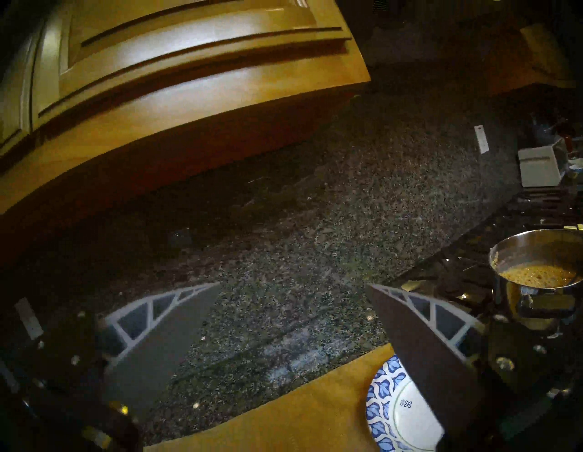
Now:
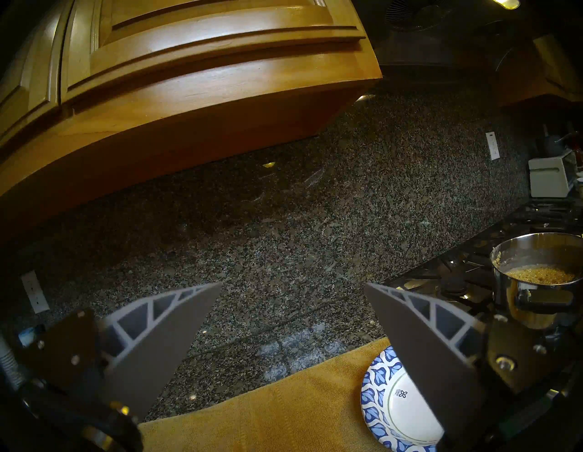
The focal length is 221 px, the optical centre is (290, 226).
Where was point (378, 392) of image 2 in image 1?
[383, 405]
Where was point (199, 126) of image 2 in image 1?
[180, 143]
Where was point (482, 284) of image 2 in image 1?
[480, 283]
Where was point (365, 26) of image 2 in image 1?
[350, 26]
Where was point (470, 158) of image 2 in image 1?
[460, 153]
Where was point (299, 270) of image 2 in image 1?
[294, 279]
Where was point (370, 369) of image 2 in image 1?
[373, 383]
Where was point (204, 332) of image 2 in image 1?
[201, 349]
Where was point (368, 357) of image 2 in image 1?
[371, 369]
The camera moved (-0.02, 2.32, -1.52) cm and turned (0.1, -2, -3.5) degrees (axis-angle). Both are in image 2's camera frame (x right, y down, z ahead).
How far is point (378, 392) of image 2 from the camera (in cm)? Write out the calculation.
Same point in image 1: (383, 405)
Lens distortion: too large to triangulate
Depth ≈ 27.8 cm
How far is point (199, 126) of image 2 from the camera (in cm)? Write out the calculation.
Same point in image 1: (180, 143)
Lens distortion: too large to triangulate
Depth ≈ 30.1 cm
